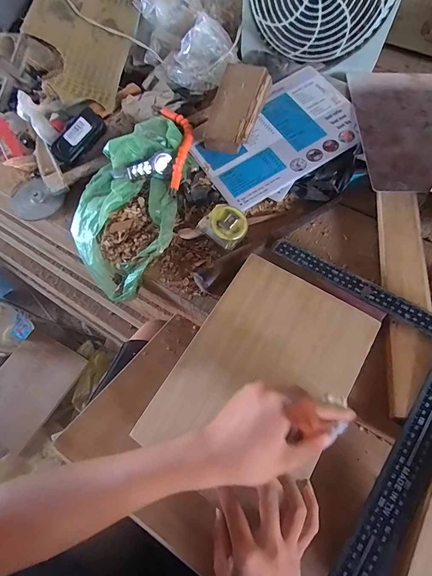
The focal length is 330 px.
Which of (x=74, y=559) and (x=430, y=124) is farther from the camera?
(x=430, y=124)

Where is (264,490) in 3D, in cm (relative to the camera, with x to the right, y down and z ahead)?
(4.9, 20.4, 32.9)

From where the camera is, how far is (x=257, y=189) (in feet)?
1.828

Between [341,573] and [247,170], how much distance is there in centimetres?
55.6

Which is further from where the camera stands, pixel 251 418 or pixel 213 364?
pixel 213 364

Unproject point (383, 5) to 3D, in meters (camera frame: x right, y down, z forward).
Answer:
(0.289, -0.489, 0.566)

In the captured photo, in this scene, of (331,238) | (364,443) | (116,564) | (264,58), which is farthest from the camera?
(264,58)

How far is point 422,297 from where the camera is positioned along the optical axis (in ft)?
1.490

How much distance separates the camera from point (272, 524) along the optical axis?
31.7 cm

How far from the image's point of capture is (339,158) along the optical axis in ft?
1.904

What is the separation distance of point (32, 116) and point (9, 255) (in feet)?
1.921

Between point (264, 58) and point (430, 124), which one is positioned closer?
point (430, 124)

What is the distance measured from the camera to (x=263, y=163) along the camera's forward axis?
57.5 centimetres

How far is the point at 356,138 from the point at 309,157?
91mm

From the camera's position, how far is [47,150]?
0.614m

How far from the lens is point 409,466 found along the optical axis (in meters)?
0.360

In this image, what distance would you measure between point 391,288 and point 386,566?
32.3cm

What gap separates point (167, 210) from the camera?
1.749 feet

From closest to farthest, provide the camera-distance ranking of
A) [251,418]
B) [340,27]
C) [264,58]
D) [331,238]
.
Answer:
[251,418] < [331,238] < [340,27] < [264,58]

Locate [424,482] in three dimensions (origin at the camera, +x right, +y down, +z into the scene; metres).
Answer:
(0.223, 0.208, 0.349)

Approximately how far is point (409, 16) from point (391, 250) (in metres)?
0.725

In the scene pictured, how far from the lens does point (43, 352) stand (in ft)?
3.529

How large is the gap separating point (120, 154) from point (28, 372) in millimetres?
834
